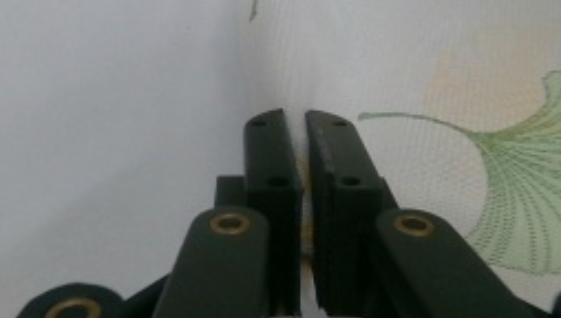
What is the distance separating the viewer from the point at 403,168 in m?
0.147

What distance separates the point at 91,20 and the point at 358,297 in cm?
13.8

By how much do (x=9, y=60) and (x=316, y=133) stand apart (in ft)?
0.389

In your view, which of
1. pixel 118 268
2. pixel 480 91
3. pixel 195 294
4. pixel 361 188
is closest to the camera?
pixel 195 294

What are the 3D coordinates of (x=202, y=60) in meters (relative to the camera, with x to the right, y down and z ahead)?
(-0.027, -0.034, 0.164)

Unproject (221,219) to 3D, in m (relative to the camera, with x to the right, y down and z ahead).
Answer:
(-0.010, 0.010, 0.079)

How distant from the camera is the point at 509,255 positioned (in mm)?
138

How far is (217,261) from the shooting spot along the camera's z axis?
0.225ft

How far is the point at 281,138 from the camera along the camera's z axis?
0.337 feet

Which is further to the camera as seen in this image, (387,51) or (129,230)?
(387,51)

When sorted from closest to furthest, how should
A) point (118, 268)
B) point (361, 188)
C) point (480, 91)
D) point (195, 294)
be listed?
point (195, 294) < point (361, 188) < point (118, 268) < point (480, 91)

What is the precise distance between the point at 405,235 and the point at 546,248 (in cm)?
8.7

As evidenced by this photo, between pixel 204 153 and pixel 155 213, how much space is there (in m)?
0.024

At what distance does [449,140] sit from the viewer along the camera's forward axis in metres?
0.154

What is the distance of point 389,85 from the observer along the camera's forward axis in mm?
163

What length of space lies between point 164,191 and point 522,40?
0.135m

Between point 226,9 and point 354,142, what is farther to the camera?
point 226,9

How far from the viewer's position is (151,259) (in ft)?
0.440

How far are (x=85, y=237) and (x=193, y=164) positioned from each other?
38 mm

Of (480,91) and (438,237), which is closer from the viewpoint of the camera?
(438,237)

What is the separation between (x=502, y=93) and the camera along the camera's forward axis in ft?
0.535

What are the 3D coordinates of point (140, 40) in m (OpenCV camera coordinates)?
(-0.049, -0.041, 0.167)

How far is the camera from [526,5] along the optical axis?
7.14 inches
